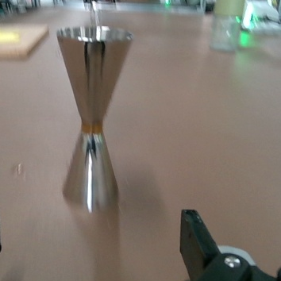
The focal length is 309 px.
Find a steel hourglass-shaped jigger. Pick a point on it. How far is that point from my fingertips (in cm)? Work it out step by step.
Where the fingertips would meet: pixel (91, 214), depth ≈ 16.4 cm
Steel hourglass-shaped jigger: pixel (93, 121), depth ≈ 20.0 cm
Ahead = object depth − fingertip depth = 20.0 − 16.4 = 3.6 cm
Right of the fingertips ≈ -0.1 cm
Down from the fingertips ≈ -4.8 cm
Distance = √(ahead² + right² + down²) = √(3.6² + (-0.1)² + (-4.8)²) = 6.0 cm
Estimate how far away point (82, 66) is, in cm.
17.7
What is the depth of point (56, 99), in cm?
39.6
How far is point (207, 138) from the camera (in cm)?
31.1
